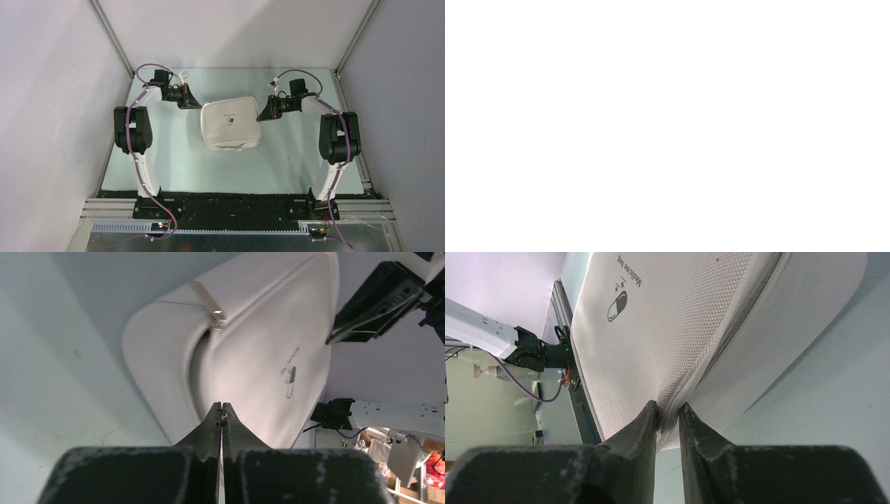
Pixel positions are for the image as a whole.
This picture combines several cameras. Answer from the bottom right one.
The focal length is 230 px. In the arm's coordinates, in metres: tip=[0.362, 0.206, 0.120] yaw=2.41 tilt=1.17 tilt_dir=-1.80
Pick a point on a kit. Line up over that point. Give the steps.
Kit: at (665, 320)
Going straight down, the gripper lands at: (750, 400)
Offset right in the picture ≈ -0.003 m
Offset up in the picture ≈ 0.057 m
Picture right, in the arm's axes = (cos(yaw), sin(yaw)) = (cos(2.41), sin(2.41)) = (-0.744, 0.668)
Picture up, in the arm's axes = (-sin(yaw), cos(yaw)) = (-0.668, -0.744)
Move = offset right × picture right + offset up × picture up = -0.003 × (-0.744, 0.668) + 0.057 × (-0.668, -0.744) = (-0.036, -0.044) m
New position = tip + move = (0.362, 0.206) + (-0.036, -0.044) = (0.326, 0.162) m
Distance to move = √((-0.036)² + (-0.044)²) = 0.057 m
Lined up before moving (within 0.02 m)? 0.057 ≥ 0.02, so no
